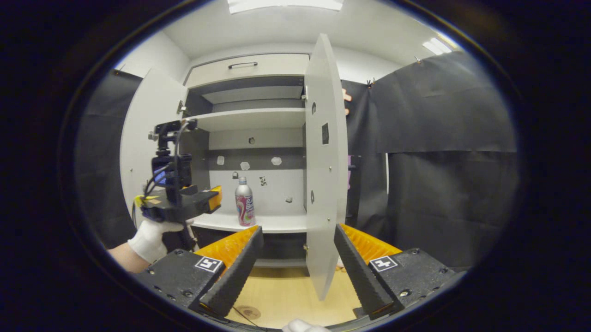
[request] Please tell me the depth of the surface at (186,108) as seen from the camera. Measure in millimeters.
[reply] It's about 415 millimeters away.
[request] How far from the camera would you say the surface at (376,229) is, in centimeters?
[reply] Approximately 105.9 centimeters.
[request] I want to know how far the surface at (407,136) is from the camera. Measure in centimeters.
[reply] About 74.8 centimeters.
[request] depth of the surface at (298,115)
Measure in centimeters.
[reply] It's roughly 52.4 centimeters from the lens.
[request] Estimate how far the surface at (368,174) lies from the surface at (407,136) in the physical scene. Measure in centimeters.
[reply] That's roughly 44.5 centimeters.
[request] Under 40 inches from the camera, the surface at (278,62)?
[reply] Yes.
